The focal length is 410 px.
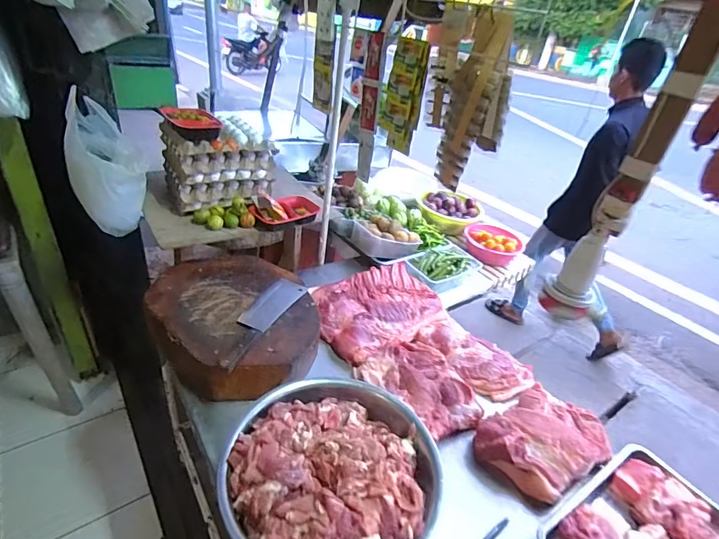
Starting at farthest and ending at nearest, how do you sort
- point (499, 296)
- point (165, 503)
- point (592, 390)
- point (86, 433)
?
point (499, 296), point (592, 390), point (86, 433), point (165, 503)

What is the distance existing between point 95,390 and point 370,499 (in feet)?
4.696

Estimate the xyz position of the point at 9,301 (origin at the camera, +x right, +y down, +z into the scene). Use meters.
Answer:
(-1.054, 0.096, 1.244)

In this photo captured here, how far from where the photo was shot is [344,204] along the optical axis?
160.4 centimetres

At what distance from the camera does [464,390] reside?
94.9cm

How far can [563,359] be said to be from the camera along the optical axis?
2.383 meters

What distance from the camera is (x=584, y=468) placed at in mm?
843

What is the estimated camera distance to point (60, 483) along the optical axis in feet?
4.438

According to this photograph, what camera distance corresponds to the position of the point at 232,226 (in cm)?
125.4

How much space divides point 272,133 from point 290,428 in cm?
238.9

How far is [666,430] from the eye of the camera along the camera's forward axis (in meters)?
2.114

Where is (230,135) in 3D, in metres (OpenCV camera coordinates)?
(-0.404, -0.421, 1.294)

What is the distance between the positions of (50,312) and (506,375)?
4.839 feet

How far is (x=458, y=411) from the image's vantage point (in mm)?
917

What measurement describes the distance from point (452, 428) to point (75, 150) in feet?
3.979

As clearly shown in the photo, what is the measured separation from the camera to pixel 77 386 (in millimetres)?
1590

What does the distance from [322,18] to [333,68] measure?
0.117m

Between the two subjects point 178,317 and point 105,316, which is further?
point 105,316

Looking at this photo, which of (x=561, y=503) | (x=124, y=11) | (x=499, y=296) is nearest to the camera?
(x=561, y=503)

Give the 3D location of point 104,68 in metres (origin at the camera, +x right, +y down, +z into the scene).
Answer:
(-0.713, -0.562, 1.155)

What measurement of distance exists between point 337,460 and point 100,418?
4.253ft

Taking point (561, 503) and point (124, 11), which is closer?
point (561, 503)

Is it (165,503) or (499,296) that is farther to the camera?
(499,296)
